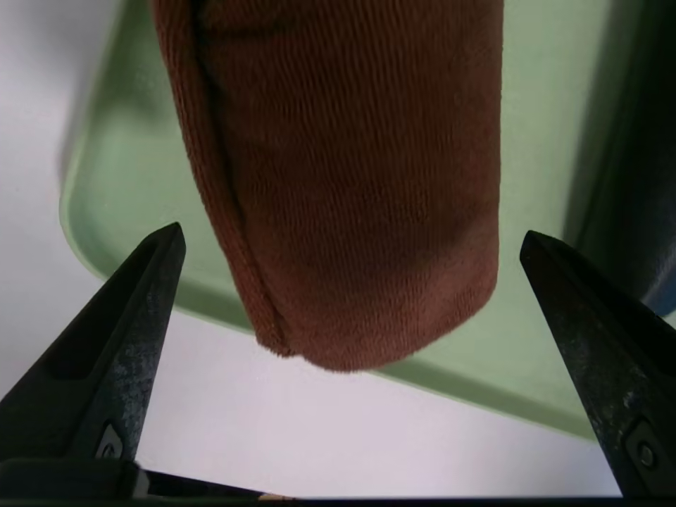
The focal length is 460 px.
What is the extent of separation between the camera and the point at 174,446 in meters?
0.25

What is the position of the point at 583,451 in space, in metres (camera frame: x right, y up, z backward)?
(0.161, -0.130, -0.303)

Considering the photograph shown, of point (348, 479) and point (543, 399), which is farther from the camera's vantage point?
point (348, 479)

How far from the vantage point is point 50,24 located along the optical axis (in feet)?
0.42

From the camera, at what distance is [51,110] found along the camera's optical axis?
0.14 metres

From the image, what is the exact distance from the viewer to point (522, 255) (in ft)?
0.43

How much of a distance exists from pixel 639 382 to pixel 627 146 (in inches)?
3.98

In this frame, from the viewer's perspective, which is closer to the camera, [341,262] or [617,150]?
[341,262]

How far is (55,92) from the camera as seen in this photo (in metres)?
0.14

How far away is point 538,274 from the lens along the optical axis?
0.12m

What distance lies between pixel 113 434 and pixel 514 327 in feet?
0.64

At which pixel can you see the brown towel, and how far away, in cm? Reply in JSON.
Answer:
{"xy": [346, 177], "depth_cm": 9.7}

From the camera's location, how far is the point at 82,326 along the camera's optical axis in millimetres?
81

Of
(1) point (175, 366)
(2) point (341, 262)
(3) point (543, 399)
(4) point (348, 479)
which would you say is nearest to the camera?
(2) point (341, 262)

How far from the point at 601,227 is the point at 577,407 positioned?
15.0 centimetres

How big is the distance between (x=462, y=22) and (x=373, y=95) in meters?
0.02

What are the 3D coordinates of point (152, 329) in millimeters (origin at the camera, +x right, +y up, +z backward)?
(-40, -16, -96)

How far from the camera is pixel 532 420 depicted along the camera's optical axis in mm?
262
